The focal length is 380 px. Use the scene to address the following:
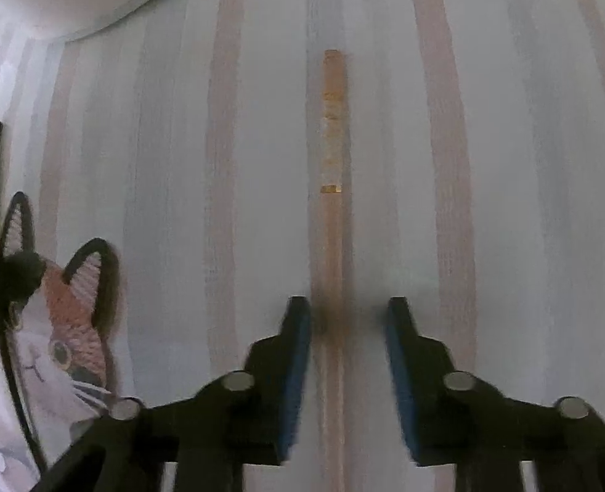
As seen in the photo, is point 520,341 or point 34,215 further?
point 34,215

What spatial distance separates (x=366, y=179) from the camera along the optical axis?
10.7 centimetres

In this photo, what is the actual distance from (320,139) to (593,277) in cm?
9.8

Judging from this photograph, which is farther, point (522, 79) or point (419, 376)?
point (522, 79)

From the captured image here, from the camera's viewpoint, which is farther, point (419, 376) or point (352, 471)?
point (352, 471)

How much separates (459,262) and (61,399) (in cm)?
15.9

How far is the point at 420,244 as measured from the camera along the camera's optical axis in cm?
10.4

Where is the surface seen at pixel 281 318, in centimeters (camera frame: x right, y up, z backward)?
(-0.6, -2.1, -11.1)

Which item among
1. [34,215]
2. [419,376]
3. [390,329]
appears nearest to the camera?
[419,376]

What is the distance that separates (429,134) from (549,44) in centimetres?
5.9

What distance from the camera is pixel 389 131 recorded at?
4.18 inches

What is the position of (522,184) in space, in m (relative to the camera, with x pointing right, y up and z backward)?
(0.065, 0.018, -0.099)

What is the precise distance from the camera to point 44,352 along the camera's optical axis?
127 mm

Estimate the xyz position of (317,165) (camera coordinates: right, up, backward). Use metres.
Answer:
(0.004, 0.023, -0.109)

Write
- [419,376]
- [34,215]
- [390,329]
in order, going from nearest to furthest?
1. [419,376]
2. [390,329]
3. [34,215]

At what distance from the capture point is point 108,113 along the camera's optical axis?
12.3 cm

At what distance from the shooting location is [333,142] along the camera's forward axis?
0.357ft

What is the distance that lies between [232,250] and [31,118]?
11.8 cm

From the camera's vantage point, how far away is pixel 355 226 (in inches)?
4.23

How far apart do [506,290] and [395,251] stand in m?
0.04

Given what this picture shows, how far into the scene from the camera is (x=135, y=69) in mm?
122

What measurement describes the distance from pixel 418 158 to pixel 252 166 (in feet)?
0.16

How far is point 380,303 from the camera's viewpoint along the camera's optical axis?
4.18 inches
